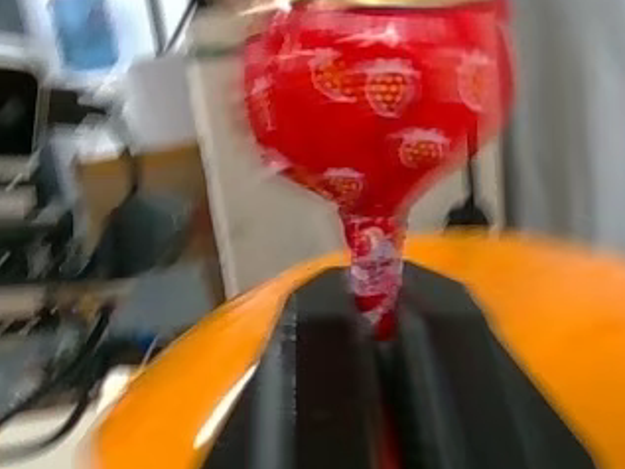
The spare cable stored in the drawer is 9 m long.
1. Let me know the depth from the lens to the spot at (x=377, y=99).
Around 82 mm.
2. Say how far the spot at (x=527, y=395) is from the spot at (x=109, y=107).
Around 273 mm.
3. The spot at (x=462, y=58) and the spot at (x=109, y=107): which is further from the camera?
The spot at (x=109, y=107).
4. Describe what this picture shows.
A red wrapper with strawberry-like pictures is held up close at the tip of a dark gripper, with an orange surface behind it and a blurry, cluttered room in the background.
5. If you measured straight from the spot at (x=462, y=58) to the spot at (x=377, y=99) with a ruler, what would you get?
Around 10 mm.
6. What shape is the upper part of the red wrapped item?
It is rounded and bulging, narrowing towards the bottom.
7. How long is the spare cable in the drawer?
The spare cable is 9 m long.
